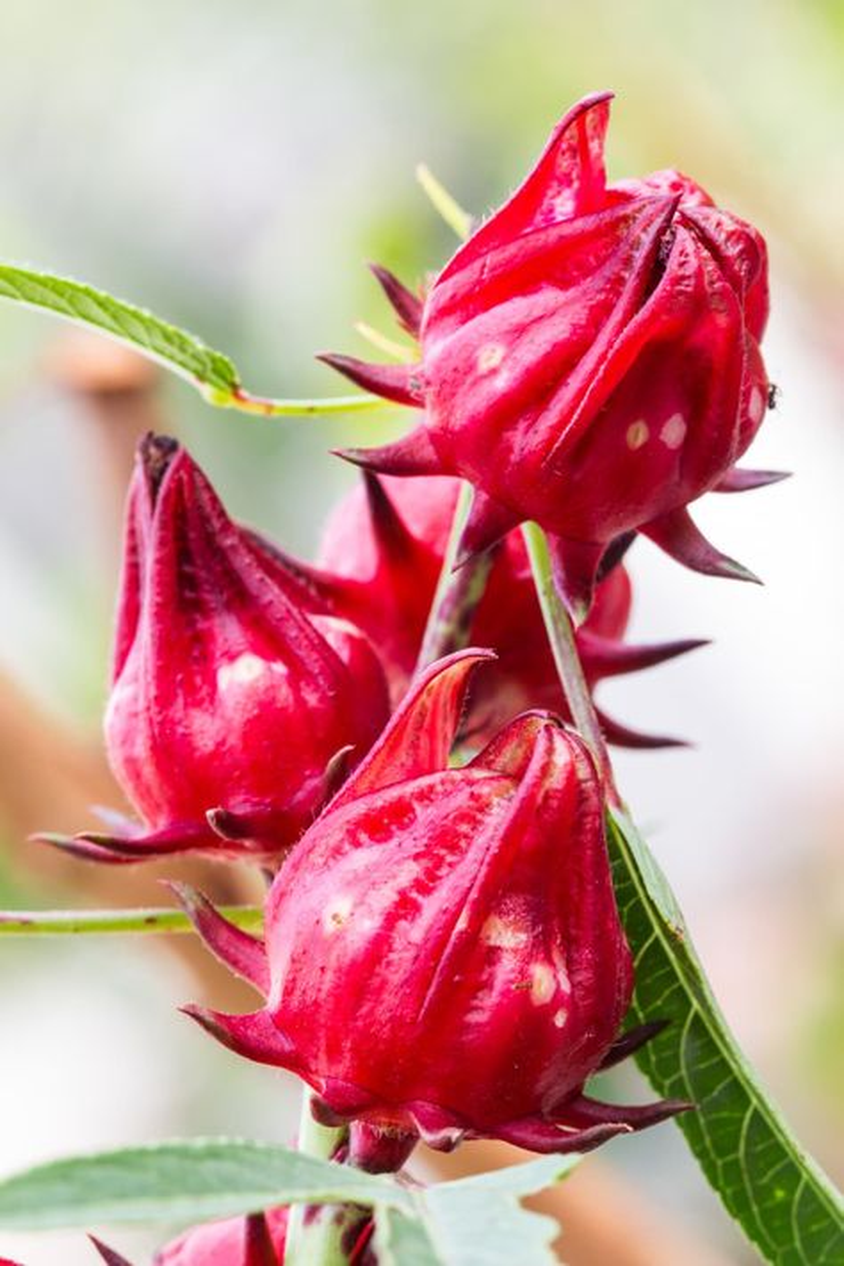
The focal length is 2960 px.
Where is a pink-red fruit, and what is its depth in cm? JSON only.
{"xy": [447, 944], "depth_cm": 25.3}
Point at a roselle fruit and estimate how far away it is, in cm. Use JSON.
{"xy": [586, 360], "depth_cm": 26.4}
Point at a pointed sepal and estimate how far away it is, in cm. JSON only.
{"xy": [629, 654], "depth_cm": 31.2}
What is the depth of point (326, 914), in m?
0.257
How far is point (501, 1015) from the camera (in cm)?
25.3
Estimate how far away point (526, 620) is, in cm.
30.7
